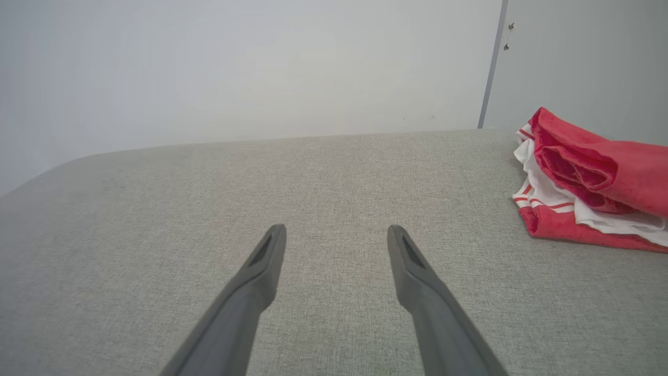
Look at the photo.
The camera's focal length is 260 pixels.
Let me check the distance from the garment @ (589,183) to pixel (115,157). (in centimeters) 68.4 cm
I want to know how far pixel (372,77) is from the camera. (in centimeters) That's 56.9 cm.
dist pixel (536,186) to pixel (377,343)? (in centimeters) That's roughly 20.7 cm.
